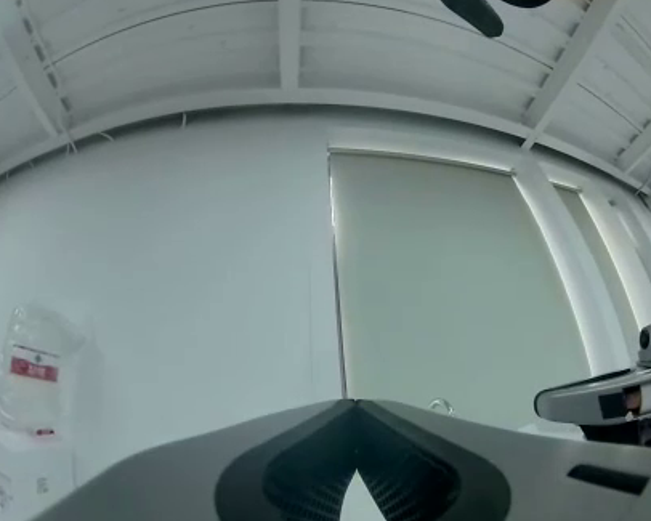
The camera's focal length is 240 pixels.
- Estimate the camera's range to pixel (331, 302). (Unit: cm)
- 88 centimetres.
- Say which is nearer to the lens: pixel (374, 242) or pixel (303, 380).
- Pixel (303, 380).
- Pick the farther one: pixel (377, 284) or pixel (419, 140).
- Pixel (419, 140).
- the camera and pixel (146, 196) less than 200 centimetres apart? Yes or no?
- Yes.
